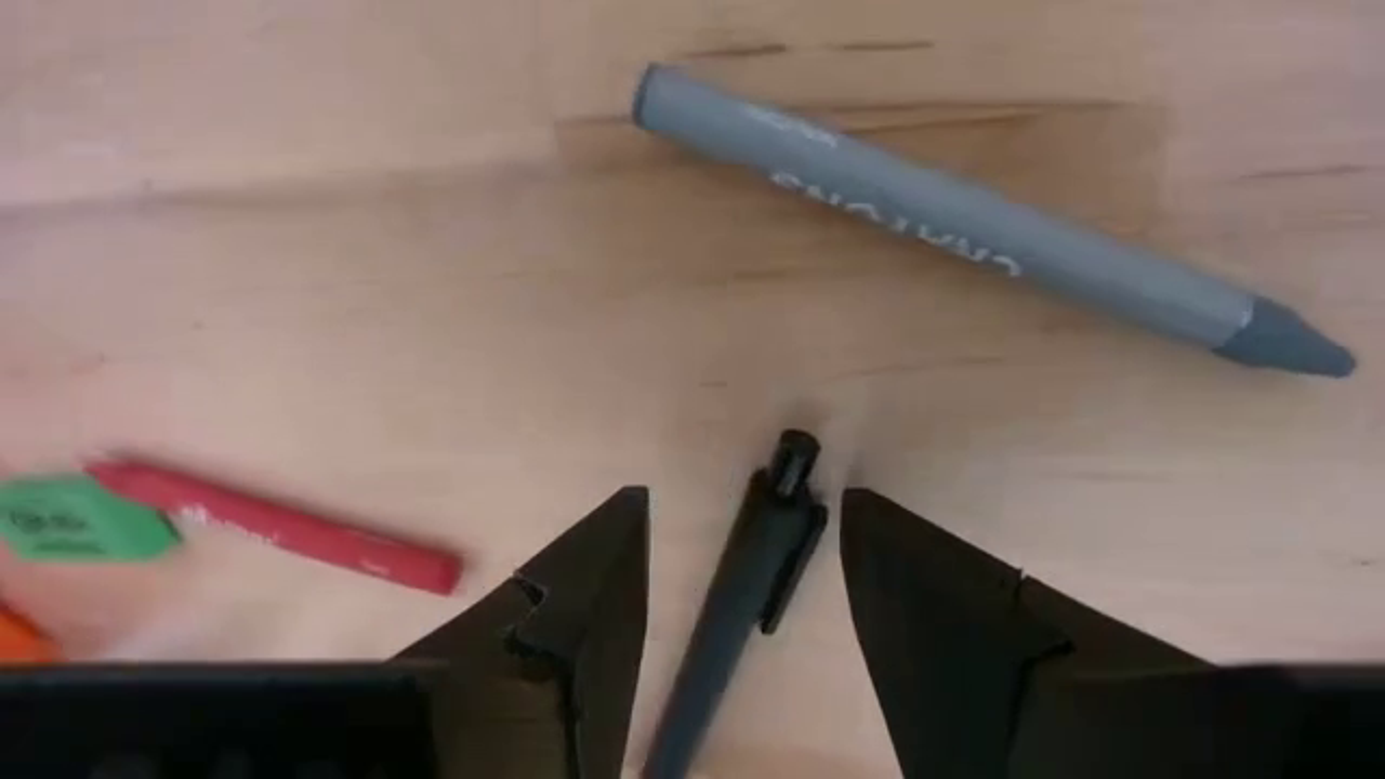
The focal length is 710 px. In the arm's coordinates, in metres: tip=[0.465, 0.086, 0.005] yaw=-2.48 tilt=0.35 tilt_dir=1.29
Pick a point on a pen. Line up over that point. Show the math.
Pen: at (736, 617)
Where the gripper would land: (757, 504)
Error right in the image ≈ -0.002 m
Error up in the image ≈ -0.024 m
Image right, in the arm's axes = (cos(yaw), sin(yaw)) = (cos(-2.48), sin(-2.48)) = (-0.789, -0.614)
Image up, in the arm's axes = (-sin(yaw), cos(yaw)) = (0.614, -0.789)
Move = error right · image right + error up · image up = -0.002 · (-0.789, -0.614) + (-0.024) · (0.614, -0.789) = (-0.013, 0.020) m
Goal = tip + move = (0.465, 0.086) + (-0.013, 0.020) = (0.452, 0.106) m
Distance to move = √((-0.013)² + 0.020²) = 0.024 m
Lined up before moving (within 0.02 m)? 0.024 ≥ 0.02, so no
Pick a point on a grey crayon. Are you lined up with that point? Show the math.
Grey crayon: at (985, 206)
Where the gripper would land: (757, 504)
Error right in the image ≈ 0.023 m
Error up in the image ≈ 0.049 m
Image right, in the arm's axes = (cos(yaw), sin(yaw)) = (cos(-2.48), sin(-2.48)) = (-0.789, -0.614)
Image up, in the arm's axes = (-sin(yaw), cos(yaw)) = (0.614, -0.789)
Move = error right · image right + error up · image up = 0.023 · (-0.789, -0.614) + 0.049 · (0.614, -0.789) = (0.012, -0.053) m
Goal = tip + move = (0.465, 0.086) + (0.012, -0.053) = (0.477, 0.033) m
Distance to move = √(0.012² + (-0.053)²) = 0.054 m
Lined up (within 0.02 m)? 0.054 ≥ 0.02, so no
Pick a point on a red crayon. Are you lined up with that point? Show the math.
Red crayon: at (284, 526)
Where the gripper would land: (757, 504)
Error right in the image ≈ -0.097 m
Error up in the image ≈ -0.027 m
Image right, in the arm's axes = (cos(yaw), sin(yaw)) = (cos(-2.48), sin(-2.48)) = (-0.789, -0.614)
Image up, in the arm's axes = (-sin(yaw), cos(yaw)) = (0.614, -0.789)
Move = error right · image right + error up · image up = -0.097 · (-0.789, -0.614) + (-0.027) · (0.614, -0.789) = (0.060, 0.081) m
Goal = tip + move = (0.465, 0.086) + (0.060, 0.081) = (0.525, 0.167) m
Distance to move = √(0.060² + 0.081²) = 0.101 m
Lined up (within 0.02 m)? 0.101 ≥ 0.02, so no
